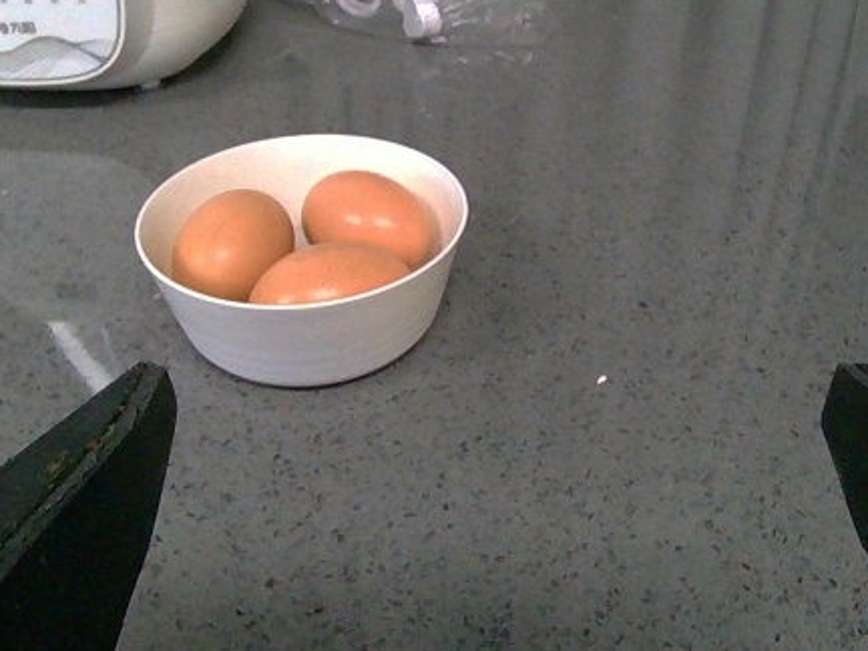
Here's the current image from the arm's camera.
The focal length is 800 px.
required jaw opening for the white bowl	10.2 cm
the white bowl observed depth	24.8 cm
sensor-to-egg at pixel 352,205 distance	29.8 cm
